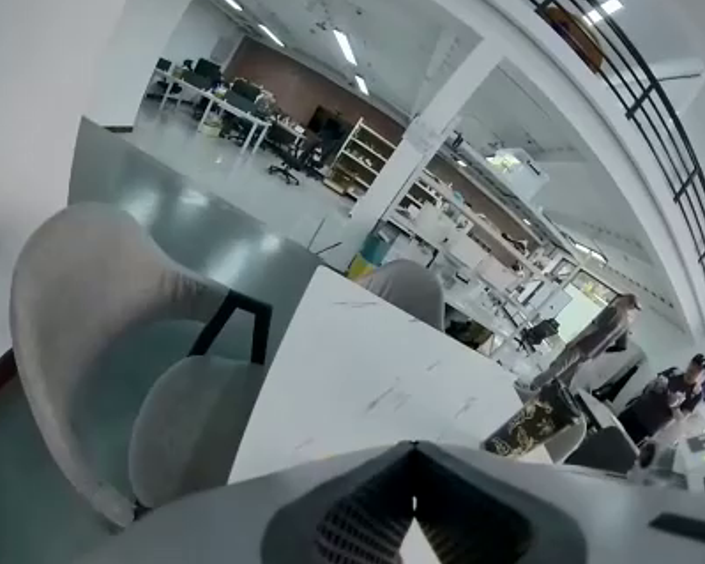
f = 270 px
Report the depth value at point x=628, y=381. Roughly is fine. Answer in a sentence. The depth of point x=628, y=381 is 9 feet.
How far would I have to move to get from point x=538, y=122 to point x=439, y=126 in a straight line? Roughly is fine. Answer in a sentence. distance from point x=538, y=122 to point x=439, y=126 is roughly 5 feet
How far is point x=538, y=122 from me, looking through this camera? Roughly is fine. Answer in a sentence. The distance between the camera and point x=538, y=122 comes out to 8 feet.
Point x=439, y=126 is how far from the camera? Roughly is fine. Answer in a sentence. The distance from the camera to point x=439, y=126 is 6 feet.
